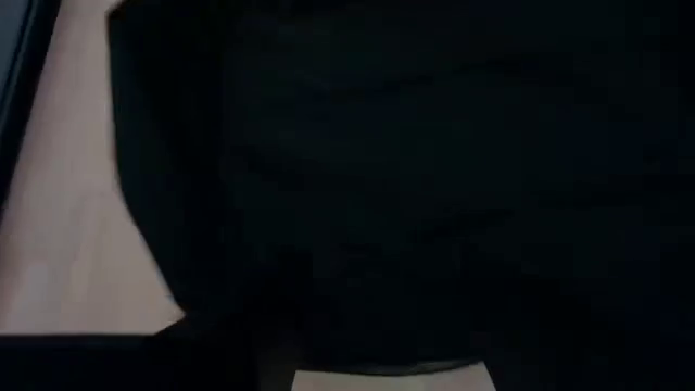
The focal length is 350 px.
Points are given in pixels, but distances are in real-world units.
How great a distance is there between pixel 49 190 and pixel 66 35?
6.73 inches

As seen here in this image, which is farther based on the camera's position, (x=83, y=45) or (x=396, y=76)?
(x=83, y=45)

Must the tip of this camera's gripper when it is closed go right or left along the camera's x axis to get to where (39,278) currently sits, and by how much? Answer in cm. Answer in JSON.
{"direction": "left", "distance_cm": 31.0}

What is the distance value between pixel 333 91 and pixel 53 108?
0.31 metres

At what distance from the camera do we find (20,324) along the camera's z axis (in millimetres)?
332

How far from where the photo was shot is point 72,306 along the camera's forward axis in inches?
12.62

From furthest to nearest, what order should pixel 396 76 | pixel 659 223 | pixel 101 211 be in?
1. pixel 101 211
2. pixel 396 76
3. pixel 659 223

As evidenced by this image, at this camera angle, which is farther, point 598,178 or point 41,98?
point 41,98

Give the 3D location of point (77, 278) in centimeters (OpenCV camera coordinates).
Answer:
(-25.4, 7.4, 32.4)

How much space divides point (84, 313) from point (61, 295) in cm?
3.3

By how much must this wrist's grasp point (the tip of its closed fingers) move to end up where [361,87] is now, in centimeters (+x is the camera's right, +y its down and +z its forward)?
(-0.2, -10.4, 15.6)

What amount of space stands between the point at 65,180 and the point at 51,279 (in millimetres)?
96

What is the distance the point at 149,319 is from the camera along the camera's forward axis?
11.77 inches

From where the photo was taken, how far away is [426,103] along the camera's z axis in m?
0.25

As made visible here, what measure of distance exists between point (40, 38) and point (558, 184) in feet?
1.71

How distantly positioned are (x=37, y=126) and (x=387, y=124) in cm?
37.6

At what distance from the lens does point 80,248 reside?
0.33m

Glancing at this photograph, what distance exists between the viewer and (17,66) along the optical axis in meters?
0.37

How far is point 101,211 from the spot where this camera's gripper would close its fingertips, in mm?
329

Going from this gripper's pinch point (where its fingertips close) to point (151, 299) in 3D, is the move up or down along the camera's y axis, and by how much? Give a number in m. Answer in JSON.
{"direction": "down", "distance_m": 0.067}

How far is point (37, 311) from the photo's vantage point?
330mm

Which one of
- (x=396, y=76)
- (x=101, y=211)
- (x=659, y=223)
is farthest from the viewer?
(x=101, y=211)

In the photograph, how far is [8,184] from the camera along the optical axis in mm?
365

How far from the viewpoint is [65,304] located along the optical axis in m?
0.32

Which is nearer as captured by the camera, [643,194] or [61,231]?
[643,194]

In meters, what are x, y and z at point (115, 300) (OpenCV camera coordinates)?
(-0.209, 0.090, 0.310)

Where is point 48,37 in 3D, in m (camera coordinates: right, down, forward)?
(-0.332, -0.178, 0.383)
